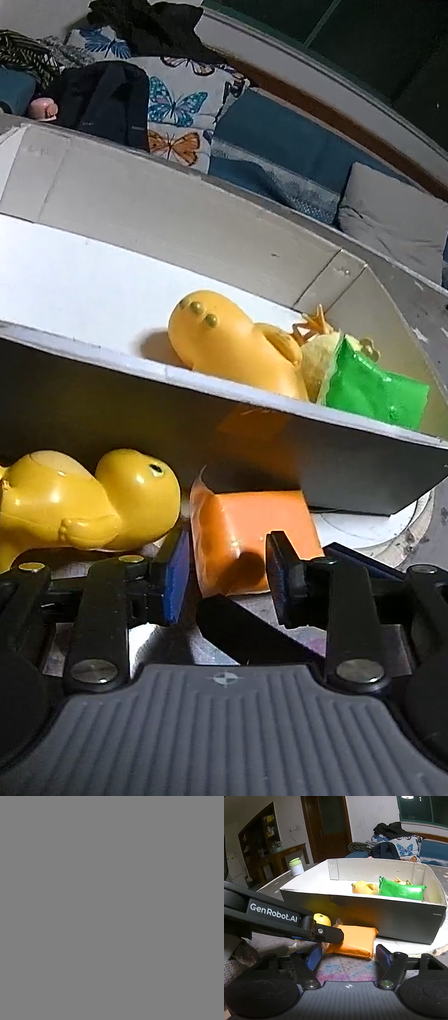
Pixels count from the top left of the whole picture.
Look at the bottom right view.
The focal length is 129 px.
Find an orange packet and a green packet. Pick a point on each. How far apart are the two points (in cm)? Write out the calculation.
Orange packet: at (354, 941), depth ≈ 16.2 cm
Green packet: at (400, 890), depth ≈ 16.5 cm
Offset across the image ≈ 9.3 cm
Depth offset = 16.5 − 16.2 = 0.3 cm
Straight-line distance = √(offset across the image² + depth offset²) = √(9.3² + 0.3²) = 9.3 cm
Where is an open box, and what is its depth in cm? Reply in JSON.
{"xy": [383, 916], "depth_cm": 16.7}
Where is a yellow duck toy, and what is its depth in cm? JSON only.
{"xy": [364, 888], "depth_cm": 21.8}
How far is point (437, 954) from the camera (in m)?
0.145
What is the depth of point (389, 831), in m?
1.368
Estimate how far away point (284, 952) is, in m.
0.191
